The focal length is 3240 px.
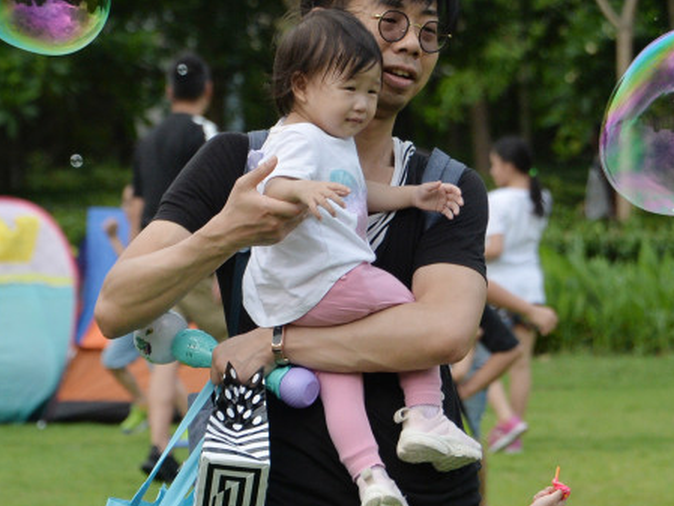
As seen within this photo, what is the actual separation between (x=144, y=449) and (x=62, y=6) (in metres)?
9.80

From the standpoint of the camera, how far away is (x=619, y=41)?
139ft

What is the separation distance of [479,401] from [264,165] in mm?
10772

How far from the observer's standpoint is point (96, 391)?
2194cm

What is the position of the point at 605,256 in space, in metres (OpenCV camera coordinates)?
(2.79, 0.03, 33.55)

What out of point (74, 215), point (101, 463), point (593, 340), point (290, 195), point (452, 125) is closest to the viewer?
point (290, 195)

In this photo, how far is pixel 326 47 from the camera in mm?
5407

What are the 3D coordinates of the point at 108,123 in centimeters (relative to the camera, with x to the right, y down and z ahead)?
(-421, -238, 5974)

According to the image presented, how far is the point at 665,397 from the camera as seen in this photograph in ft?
74.8

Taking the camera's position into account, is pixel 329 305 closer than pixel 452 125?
Yes

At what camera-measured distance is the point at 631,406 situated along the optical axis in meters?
22.0

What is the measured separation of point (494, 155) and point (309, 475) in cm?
1336

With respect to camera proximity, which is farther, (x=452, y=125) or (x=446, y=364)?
(x=452, y=125)

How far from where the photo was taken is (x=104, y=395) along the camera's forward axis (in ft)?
71.7

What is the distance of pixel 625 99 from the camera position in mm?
8627

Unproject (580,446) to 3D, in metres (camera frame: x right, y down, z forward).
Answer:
(1.41, 1.12, 18.74)

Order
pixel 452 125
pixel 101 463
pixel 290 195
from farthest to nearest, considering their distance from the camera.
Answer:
pixel 452 125 → pixel 101 463 → pixel 290 195

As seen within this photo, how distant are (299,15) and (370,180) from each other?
18.1 inches

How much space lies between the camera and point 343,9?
5735mm

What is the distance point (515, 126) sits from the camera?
7406 cm

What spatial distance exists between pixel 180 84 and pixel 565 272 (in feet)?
44.4

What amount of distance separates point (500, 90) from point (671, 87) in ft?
176
